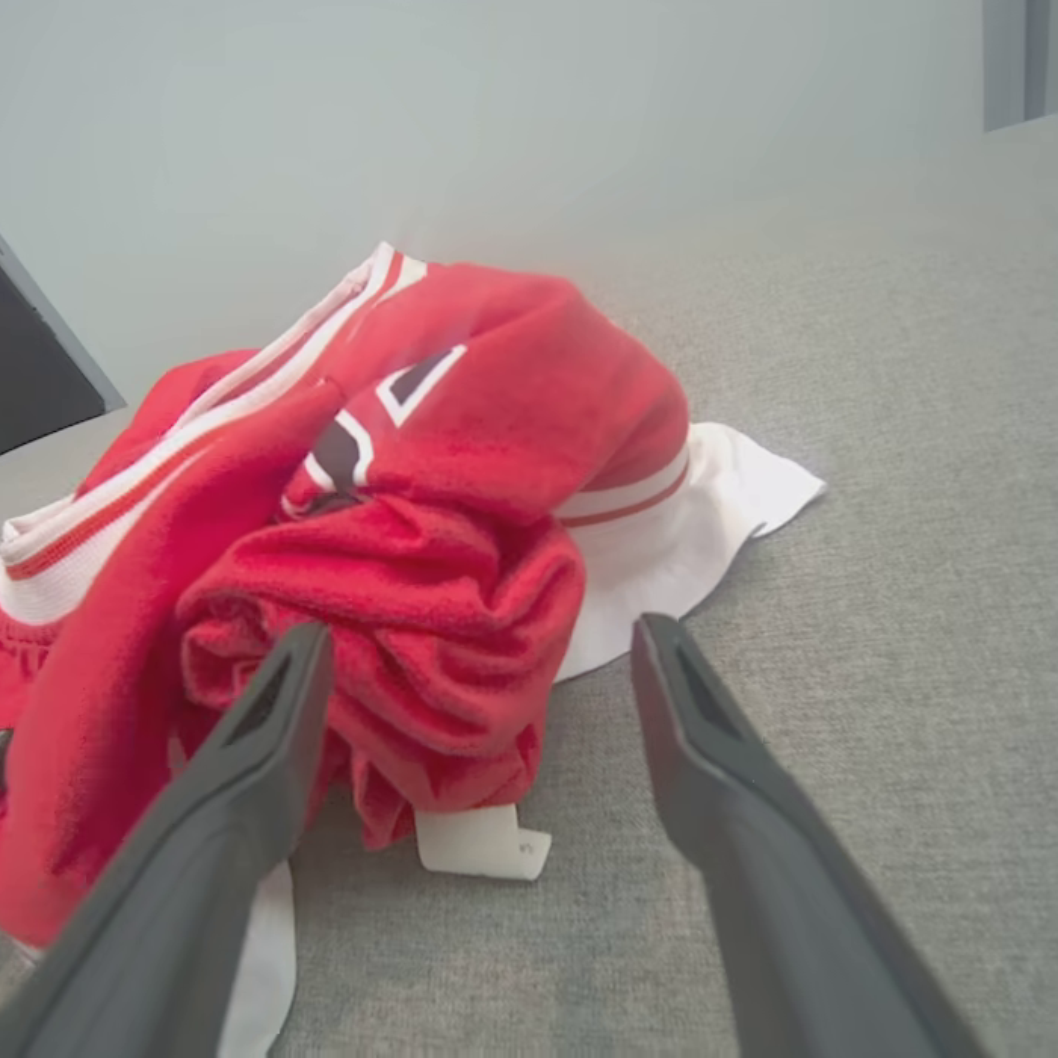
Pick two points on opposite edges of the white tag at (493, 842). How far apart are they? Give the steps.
Actual size ≈ 3.0 cm
Opposite edges: (417, 842), (550, 842)
Apparent size = 550 - 417 = 133 px
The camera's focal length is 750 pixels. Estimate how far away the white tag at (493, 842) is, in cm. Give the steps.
Distance = focal length * actual size / apparent size = 750 * 3.0 / 133 = 16.9 cm
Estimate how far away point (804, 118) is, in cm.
60.6
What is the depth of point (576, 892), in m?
0.158
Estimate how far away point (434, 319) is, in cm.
13.4
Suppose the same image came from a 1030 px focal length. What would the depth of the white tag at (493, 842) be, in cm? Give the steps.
Distance = focal length * actual size / apparent size = 1030 * 3.0 / 133 = 23.2 cm
